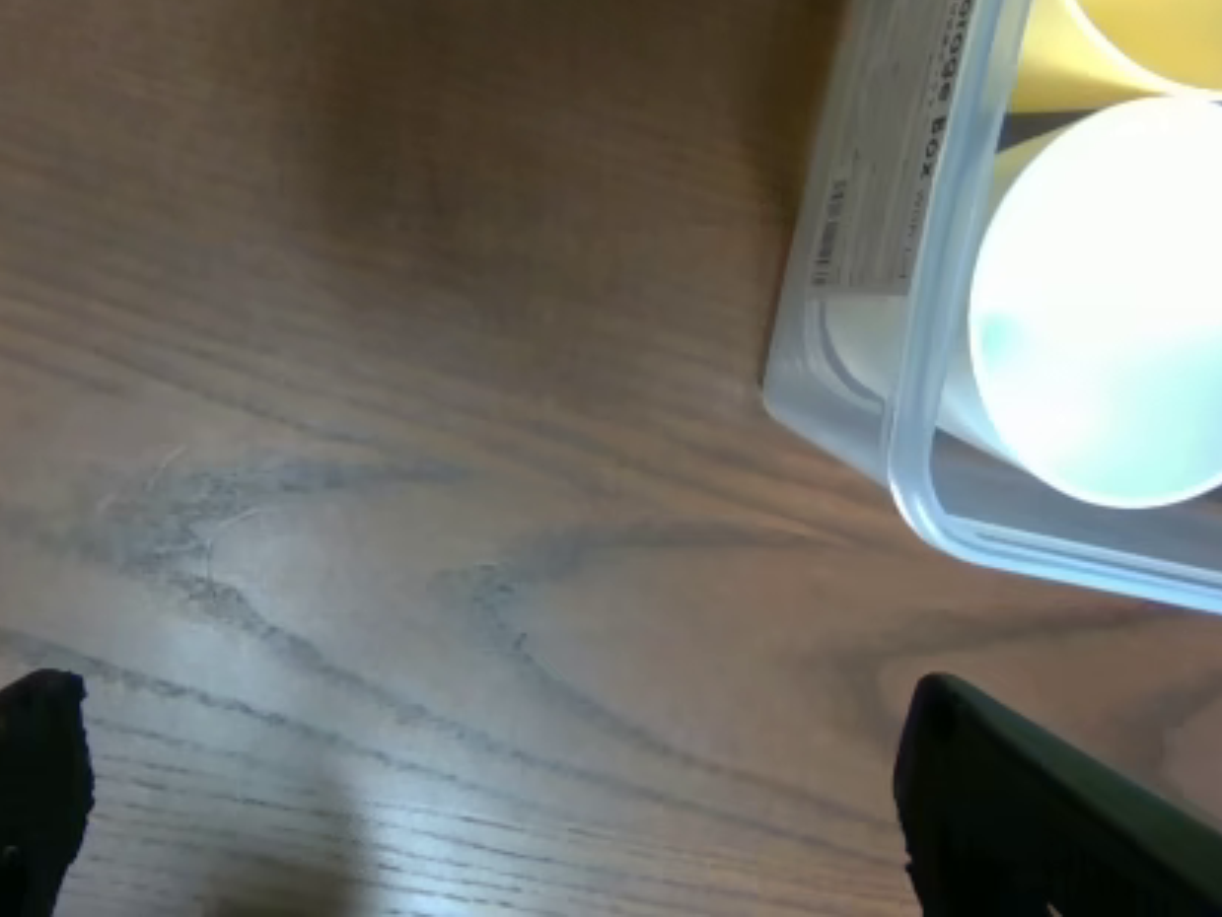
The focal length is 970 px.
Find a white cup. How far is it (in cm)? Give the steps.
Pixel: (1146, 329)
Endpoints: (1103, 503), (1200, 103)
Span in the image = sqrt((1200 - 1103)**2 + (503 - 103)**2) = 412 px
Actual span ~ 7.6 cm
Depth = focal length * actual span / span in the image = 970 * 7.6 / 412 = 17.9 cm
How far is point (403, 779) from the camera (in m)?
0.271
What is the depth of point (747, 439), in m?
0.269
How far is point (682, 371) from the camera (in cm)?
26.5
